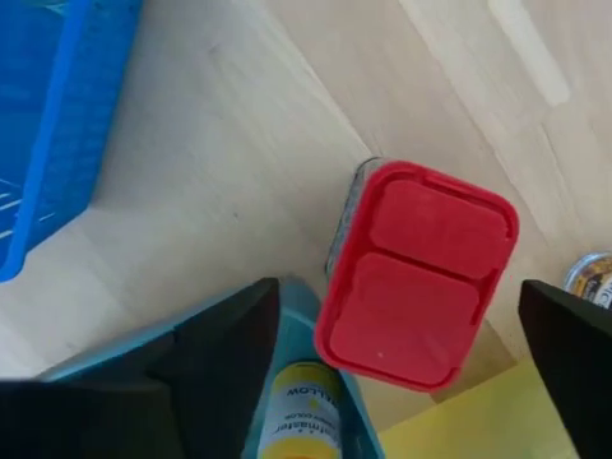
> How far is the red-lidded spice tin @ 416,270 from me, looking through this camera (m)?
0.121
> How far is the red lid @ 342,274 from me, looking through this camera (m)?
0.121
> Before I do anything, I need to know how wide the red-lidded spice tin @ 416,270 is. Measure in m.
0.047
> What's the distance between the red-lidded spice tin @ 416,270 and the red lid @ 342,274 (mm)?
22
